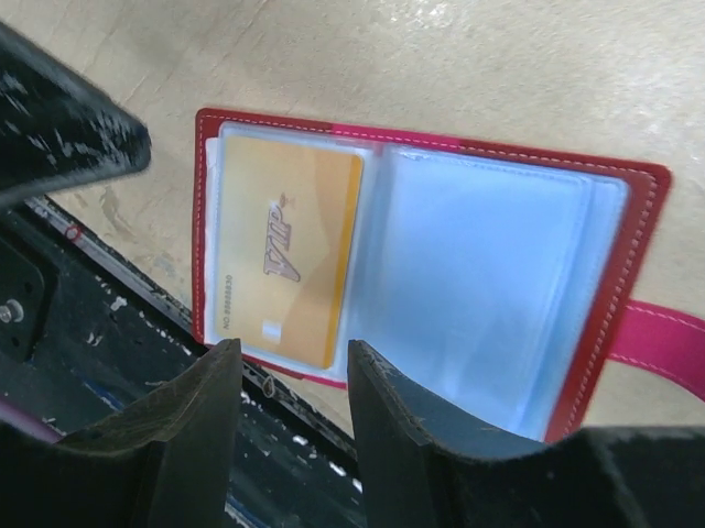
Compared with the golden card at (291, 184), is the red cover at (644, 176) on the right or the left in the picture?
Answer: Right.
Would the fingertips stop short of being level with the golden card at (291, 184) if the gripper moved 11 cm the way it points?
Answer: No.
